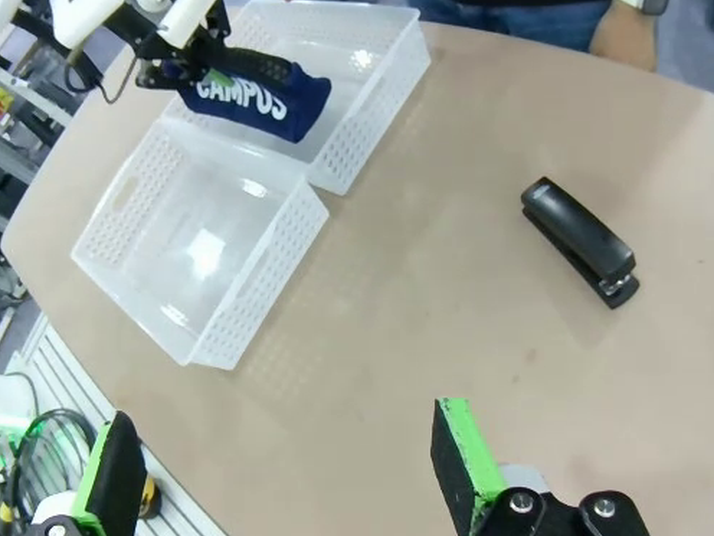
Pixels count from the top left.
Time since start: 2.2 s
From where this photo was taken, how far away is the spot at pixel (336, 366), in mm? ~468mm.
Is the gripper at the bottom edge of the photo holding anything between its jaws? No, nothing
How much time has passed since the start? 2.2 s
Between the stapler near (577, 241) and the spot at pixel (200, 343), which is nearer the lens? The stapler near (577, 241).
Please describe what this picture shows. A robot arm at the top holds a navy-blue pouch over two white plastic baskets on a tan table, with a black stapler lying to the right and the open jaws of another gripper at the bottom edge.
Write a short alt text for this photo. Robot grippers at work around a table with plastic baskets and a few objects.
